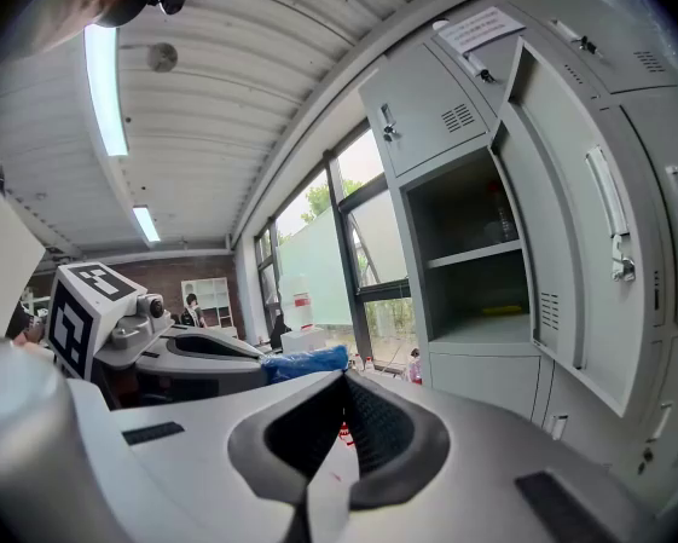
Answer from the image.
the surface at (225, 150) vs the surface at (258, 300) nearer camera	The surface at (225, 150)
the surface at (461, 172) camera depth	0.38 m
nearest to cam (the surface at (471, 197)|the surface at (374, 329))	The surface at (471, 197)
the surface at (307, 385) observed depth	0.08 m
